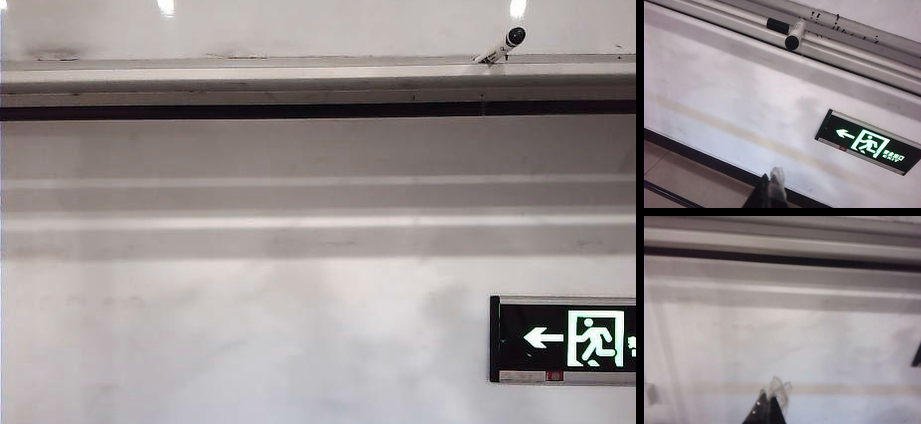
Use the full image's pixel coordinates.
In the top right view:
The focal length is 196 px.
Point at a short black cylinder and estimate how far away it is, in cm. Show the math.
Position in the image: (777, 26)
Edge pixels: (766, 22), (788, 30)
Span in the image = sqrt((788 - 766)**2 + (30 - 22)**2) = 23 px
Physical span ~ 3.4 cm
Distance = focal length * physical span / span in the image = 196 * 3.4 / 23 = 29.0 cm
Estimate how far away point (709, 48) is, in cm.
55.7
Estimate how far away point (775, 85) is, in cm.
57.7
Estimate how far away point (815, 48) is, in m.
0.265
